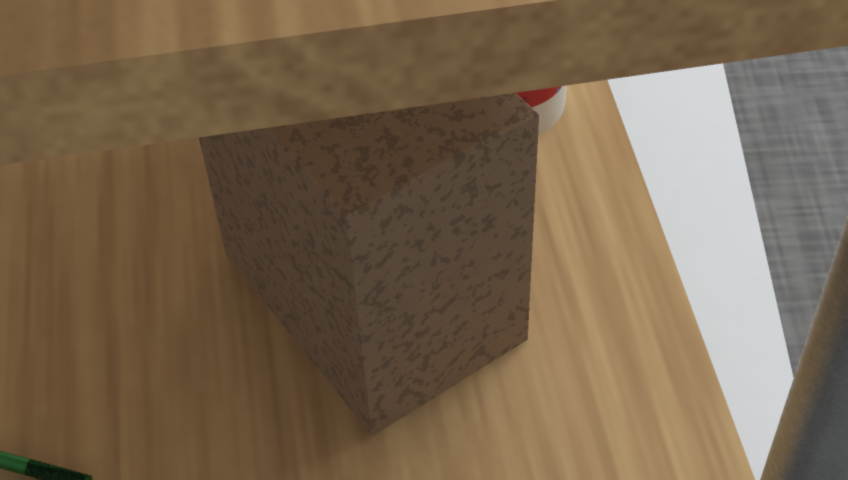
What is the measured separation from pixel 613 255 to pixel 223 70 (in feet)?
0.808

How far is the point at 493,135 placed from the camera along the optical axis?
1.067ft

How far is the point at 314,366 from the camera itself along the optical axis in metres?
0.402

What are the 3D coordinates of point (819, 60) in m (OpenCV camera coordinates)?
(0.150, -0.068, 0.506)

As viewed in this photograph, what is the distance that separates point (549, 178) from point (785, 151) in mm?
93

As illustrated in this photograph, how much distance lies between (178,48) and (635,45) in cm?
7.0

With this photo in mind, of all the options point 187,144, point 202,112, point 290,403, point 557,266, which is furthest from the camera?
point 187,144

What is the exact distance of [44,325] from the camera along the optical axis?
414 mm

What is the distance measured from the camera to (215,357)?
405 millimetres

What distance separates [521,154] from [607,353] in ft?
0.297

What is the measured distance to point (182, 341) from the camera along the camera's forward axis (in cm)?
40.9

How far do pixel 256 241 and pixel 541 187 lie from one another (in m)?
0.105

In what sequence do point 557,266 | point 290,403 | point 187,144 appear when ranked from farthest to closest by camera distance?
1. point 187,144
2. point 557,266
3. point 290,403

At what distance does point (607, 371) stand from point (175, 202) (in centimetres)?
15.4

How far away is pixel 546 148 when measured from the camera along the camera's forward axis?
0.456m

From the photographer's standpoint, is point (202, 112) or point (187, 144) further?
point (187, 144)

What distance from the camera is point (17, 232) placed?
1.440ft

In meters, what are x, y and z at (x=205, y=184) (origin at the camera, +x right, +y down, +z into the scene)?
(-0.074, -0.019, 0.450)

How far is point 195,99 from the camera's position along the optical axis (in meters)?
0.201

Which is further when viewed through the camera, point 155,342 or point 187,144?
point 187,144

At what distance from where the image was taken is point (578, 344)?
1.325 ft

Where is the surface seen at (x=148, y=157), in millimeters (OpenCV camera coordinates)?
(-94, -28, 459)

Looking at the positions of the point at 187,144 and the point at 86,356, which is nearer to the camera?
the point at 86,356
